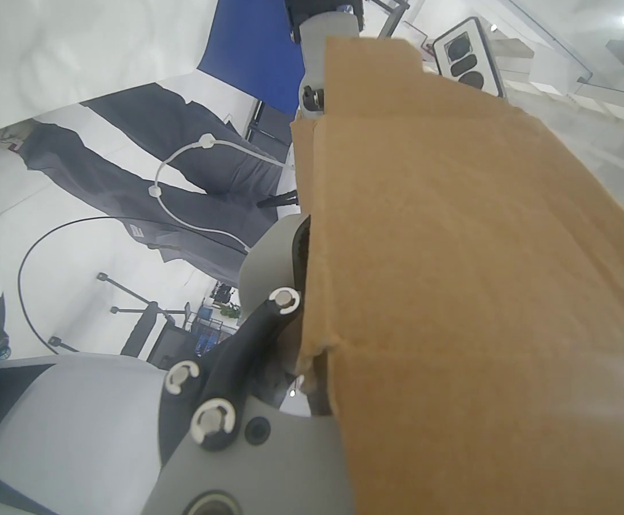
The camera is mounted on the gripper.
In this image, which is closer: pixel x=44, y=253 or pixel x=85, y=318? pixel x=44, y=253
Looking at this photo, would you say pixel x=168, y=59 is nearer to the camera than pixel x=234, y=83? yep
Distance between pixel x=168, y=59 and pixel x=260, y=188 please about 1.7 feet
